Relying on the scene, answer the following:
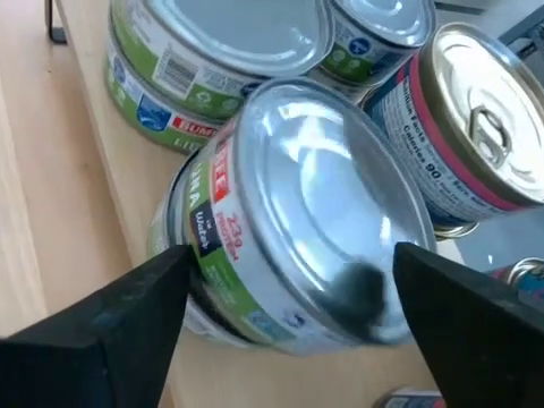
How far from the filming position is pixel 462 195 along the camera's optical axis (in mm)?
147

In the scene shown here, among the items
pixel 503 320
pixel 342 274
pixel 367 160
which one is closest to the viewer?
pixel 503 320

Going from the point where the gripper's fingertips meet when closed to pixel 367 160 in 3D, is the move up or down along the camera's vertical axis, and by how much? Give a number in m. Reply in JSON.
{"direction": "up", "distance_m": 0.034}

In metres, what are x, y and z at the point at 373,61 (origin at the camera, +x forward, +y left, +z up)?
(0.174, -0.047, 0.066)

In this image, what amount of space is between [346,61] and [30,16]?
0.613 ft

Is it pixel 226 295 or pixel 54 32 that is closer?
pixel 226 295

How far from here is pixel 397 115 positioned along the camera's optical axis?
5.96 inches

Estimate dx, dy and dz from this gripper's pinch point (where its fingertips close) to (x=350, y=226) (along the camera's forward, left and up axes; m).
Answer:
(0.003, -0.019, 0.012)

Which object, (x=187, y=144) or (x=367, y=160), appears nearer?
(x=367, y=160)

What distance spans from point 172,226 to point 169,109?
2.11 inches

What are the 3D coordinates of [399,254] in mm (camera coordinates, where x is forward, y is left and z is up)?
(104, -35, -14)

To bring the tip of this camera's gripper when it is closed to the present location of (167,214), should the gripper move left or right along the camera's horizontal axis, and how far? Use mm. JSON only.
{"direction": "left", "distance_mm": 41}

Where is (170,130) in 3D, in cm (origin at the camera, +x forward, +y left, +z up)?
(15.8, 4.4, 3.2)

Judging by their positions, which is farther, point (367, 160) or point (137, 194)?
point (137, 194)

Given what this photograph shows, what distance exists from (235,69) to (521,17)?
3270 mm

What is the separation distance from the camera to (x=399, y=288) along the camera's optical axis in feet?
0.34

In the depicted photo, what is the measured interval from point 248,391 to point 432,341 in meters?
0.09

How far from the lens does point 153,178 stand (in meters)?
0.16

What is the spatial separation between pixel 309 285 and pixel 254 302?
0.02m

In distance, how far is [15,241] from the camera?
6.53 inches

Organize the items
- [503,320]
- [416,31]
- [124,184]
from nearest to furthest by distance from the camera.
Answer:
[503,320]
[124,184]
[416,31]

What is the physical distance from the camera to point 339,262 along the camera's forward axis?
0.10 m

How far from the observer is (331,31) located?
0.505 ft

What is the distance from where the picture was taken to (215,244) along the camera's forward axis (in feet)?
0.34

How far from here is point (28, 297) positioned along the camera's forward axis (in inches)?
6.33

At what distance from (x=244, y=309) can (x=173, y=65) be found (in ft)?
0.29

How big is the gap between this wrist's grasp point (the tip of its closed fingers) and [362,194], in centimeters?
3.4
